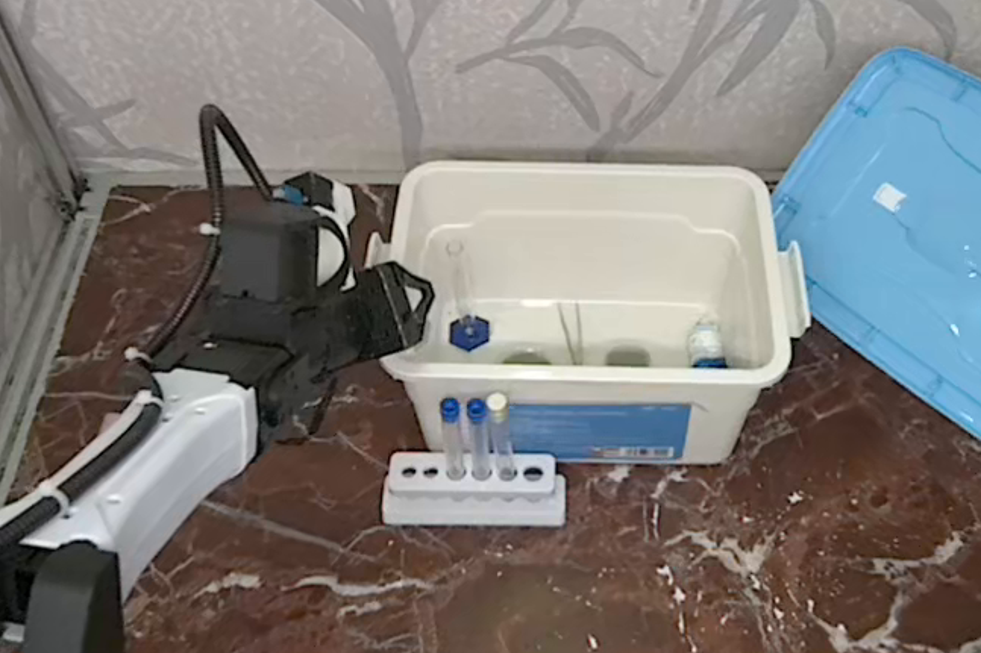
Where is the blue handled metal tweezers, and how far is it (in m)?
(542, 647), 0.908 m
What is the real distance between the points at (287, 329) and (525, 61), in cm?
54.6
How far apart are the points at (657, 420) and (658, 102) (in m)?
0.42
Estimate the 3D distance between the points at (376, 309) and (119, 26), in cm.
51.7
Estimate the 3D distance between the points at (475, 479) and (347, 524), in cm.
12.5
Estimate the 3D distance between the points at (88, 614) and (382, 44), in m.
0.79
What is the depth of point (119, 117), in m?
1.22
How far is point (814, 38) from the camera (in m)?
1.16
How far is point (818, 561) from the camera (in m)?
0.96
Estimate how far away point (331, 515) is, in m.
0.99
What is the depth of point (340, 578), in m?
0.95
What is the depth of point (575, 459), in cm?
100.0
